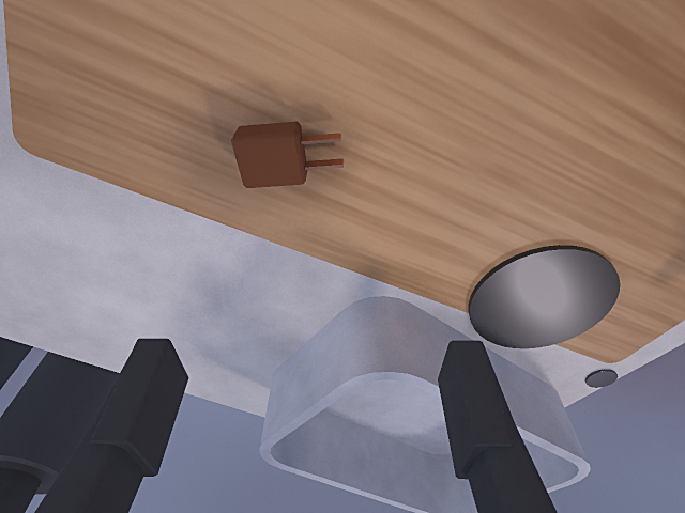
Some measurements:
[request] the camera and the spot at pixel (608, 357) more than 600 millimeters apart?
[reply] no
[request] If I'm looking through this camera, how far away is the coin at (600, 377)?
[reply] 303 millimeters
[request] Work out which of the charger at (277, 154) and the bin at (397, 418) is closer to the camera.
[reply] the charger
